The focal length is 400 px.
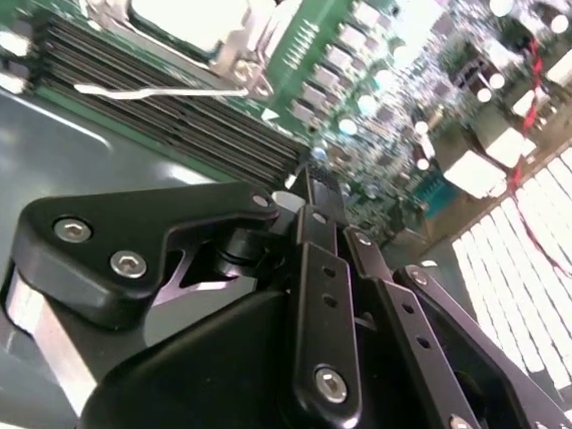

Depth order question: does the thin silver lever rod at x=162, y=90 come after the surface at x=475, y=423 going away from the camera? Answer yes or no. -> yes
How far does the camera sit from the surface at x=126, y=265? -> 72 mm
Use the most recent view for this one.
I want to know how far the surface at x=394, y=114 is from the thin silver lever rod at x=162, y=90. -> 117 mm
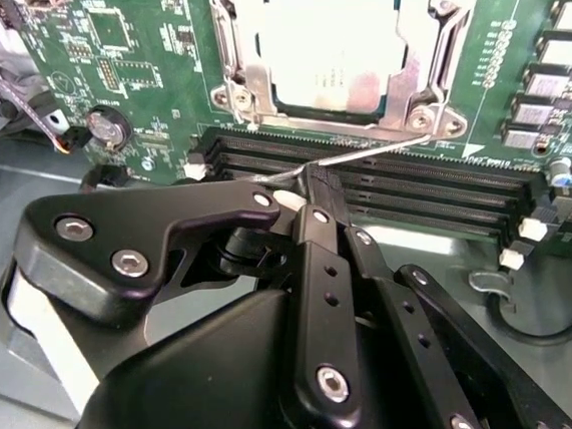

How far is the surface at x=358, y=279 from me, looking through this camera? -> 109 mm
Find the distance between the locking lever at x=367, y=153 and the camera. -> 164 mm
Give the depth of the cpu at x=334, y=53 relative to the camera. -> 133 mm
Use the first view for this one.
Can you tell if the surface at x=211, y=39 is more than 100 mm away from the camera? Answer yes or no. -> yes
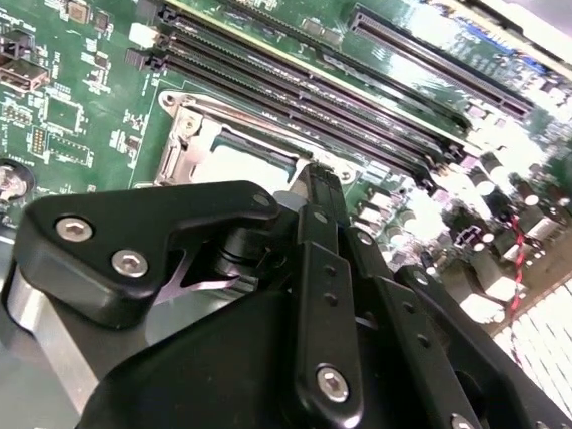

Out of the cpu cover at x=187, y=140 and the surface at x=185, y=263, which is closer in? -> the surface at x=185, y=263
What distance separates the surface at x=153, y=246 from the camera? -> 80 mm
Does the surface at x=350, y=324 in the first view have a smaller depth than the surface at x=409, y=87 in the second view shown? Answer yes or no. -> yes
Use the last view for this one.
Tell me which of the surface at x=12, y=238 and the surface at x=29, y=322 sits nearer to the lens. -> the surface at x=29, y=322
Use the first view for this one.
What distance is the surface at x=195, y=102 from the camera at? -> 202 mm
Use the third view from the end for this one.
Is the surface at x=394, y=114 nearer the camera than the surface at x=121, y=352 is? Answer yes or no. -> no
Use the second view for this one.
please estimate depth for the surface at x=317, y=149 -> 170 mm
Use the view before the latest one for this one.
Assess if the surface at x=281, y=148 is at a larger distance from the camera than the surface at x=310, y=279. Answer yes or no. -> yes
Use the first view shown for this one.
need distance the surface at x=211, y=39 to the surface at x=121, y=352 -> 147 mm
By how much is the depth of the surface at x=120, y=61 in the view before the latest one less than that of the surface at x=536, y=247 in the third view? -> 44 mm
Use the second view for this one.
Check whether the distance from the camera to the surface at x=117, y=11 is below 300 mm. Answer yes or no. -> yes
